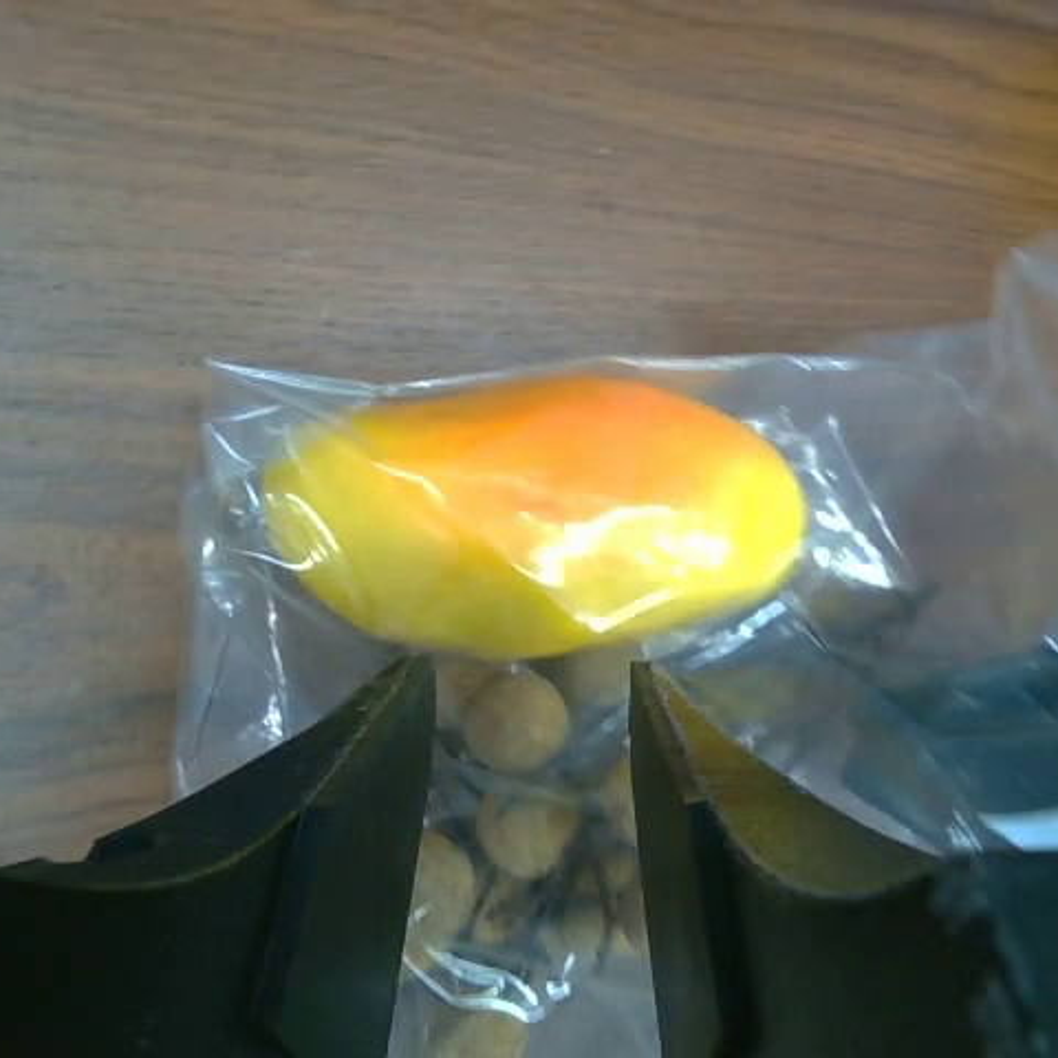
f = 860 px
Query: Scanning this photo from top to bottom, which do you reach first, the balls or the mango?
Result: the mango
Query: Tearing strips off a print of this image starting at its bottom, which of the balls or the mango is torn away first?
Result: the balls
